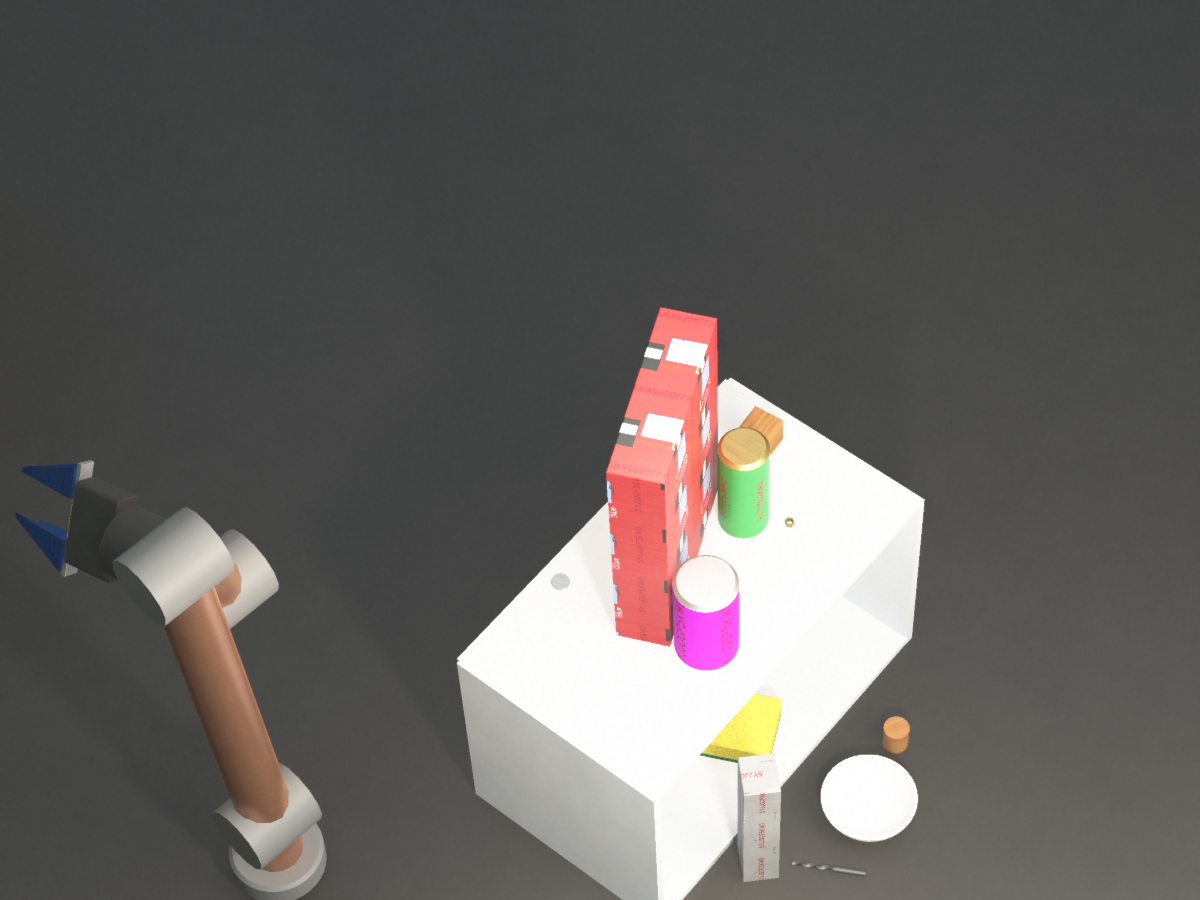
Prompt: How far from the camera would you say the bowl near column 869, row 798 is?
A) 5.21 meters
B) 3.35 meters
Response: B)

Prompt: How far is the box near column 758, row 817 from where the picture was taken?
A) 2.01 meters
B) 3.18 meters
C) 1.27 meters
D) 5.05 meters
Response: B)

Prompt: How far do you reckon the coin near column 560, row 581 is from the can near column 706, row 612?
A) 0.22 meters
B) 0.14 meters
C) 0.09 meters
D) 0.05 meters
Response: A)

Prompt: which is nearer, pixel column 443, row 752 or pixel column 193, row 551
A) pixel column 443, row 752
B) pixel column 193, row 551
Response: B)

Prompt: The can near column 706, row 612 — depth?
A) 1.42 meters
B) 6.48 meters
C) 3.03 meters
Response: C)

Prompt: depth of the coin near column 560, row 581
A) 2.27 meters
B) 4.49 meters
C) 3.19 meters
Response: C)

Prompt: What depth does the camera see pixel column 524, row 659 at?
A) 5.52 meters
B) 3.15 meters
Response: B)

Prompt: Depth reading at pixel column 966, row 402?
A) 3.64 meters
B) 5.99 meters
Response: A)

